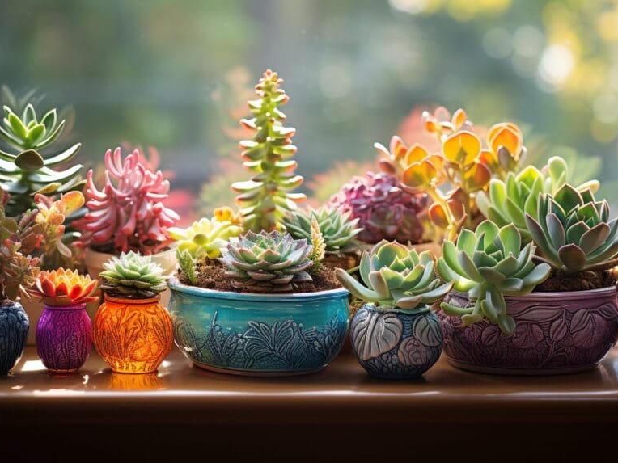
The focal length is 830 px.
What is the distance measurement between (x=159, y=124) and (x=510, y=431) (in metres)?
0.64

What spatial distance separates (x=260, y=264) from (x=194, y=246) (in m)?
0.16

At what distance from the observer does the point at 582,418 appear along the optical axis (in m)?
0.89

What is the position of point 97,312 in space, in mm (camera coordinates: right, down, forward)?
(-253, 97, 1000)

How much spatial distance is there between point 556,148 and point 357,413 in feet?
1.90

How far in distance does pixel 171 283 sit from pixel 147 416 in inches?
6.8

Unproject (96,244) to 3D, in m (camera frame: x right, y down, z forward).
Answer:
(-0.28, 0.02, 1.11)

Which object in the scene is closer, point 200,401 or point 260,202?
point 200,401

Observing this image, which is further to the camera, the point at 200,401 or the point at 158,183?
the point at 158,183

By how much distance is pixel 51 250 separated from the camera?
1066 mm

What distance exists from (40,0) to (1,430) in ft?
1.97

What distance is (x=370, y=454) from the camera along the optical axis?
38.5 inches

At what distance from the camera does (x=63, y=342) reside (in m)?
0.96

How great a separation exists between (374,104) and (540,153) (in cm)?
26

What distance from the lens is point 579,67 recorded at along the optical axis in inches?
48.4

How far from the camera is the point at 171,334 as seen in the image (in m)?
0.99

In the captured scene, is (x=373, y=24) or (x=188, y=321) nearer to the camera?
(x=188, y=321)

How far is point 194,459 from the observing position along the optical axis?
0.98 m

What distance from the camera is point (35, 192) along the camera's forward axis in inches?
43.2

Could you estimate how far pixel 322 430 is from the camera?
3.24 feet

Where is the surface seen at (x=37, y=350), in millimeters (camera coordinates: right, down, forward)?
(-316, 139, 974)
